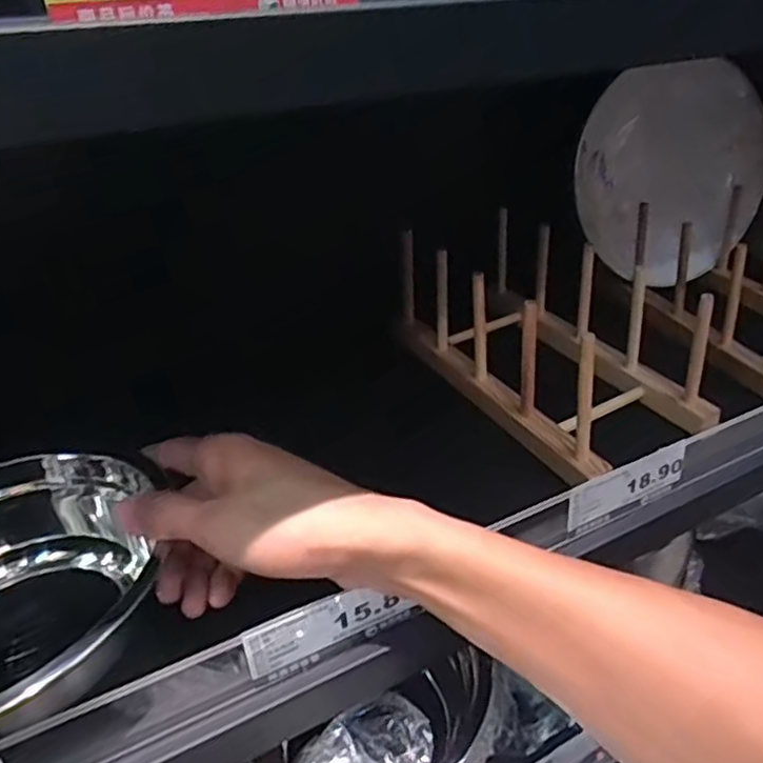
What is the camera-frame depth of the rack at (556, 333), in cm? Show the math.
Edge pixels: (401, 293), (719, 422)
Real size parallel to the image plane ≈ 27.3 cm
Size in pixels = √((719 − 401)² + (422 − 293)²) = 343 px
Focal length ≈ 660 px
Depth = focal length × real size / size in pixels = 660 × 27.3 / 343 = 52.5 cm
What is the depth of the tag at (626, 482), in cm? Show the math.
Edge pixels: (567, 515), (684, 457)
Real size parallel to the image plane ≈ 8.2 cm
Size in pixels = √((684 − 567)² + (515 − 457)²) = 131 px
Depth = focal length × real size / size in pixels = 660 × 8.2 / 131 = 41.3 cm
